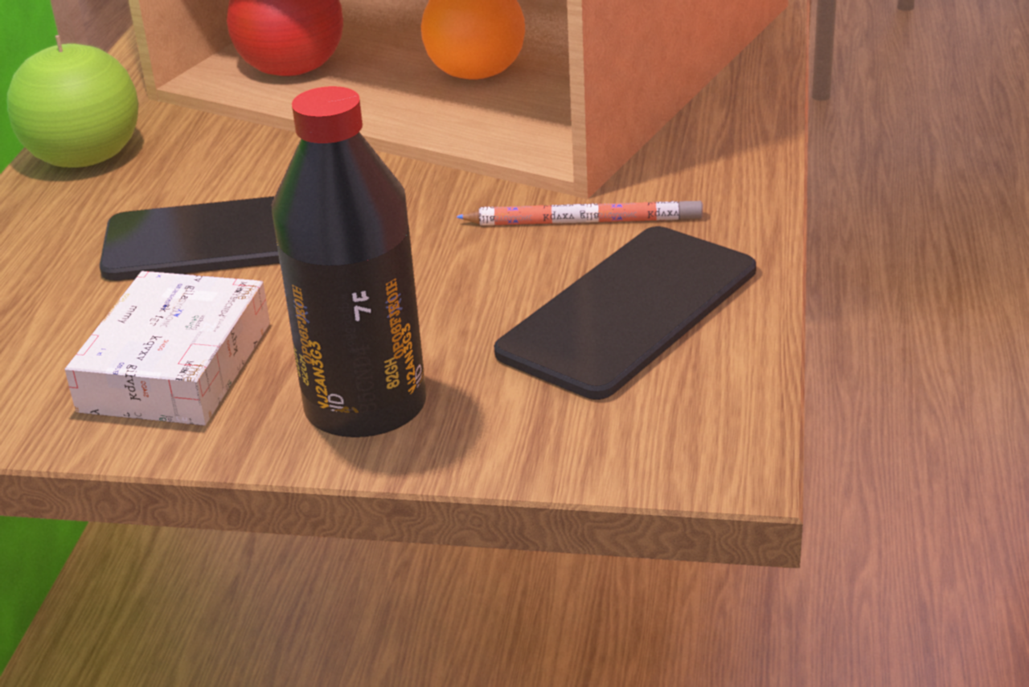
Give the 3D distance separating the phone at (190, 239) and the bottle at (347, 273). Answer in a sentence. Answer: Going straight from the phone at (190, 239) to the bottle at (347, 273) covers 23.2 cm.
Give the 3D distance separating the box at (169, 348) and the spot at (600, 210). Answer in a sentence. Answer: Going straight from the box at (169, 348) to the spot at (600, 210) covers 26.7 cm.
Give the 3D distance separating the spot at (112, 111) and the spot at (137, 217). Answer in a sentence. Answer: Going straight from the spot at (112, 111) to the spot at (137, 217) covers 8.4 cm.
Give the 3D distance separating the spot at (227, 232) and the spot at (600, 655). Answer in a sentence. Answer: Going straight from the spot at (227, 232) to the spot at (600, 655) covers 71.1 cm.
Give the 3D distance separating the spot at (453, 15) and the spot at (1024, 213). Answer in a sentence. Answer: Going straight from the spot at (453, 15) to the spot at (1024, 213) covers 129.5 cm.
Is the bottle at (347, 273) more in the foreground than the phone at (190, 239)? (Y/N) Answer: Y
Which of the box at (169, 348) or the spot at (600, 655) is the shorter distance from the camera? Answer in a sentence. Answer: In the depth comparison of the box at (169, 348) and the spot at (600, 655), the closer one is the box at (169, 348).
Give me the depth of the spot at (137, 217). Answer in a sentence. Answer: The camera sees the spot at (137, 217) at a depth of 93.6 cm.
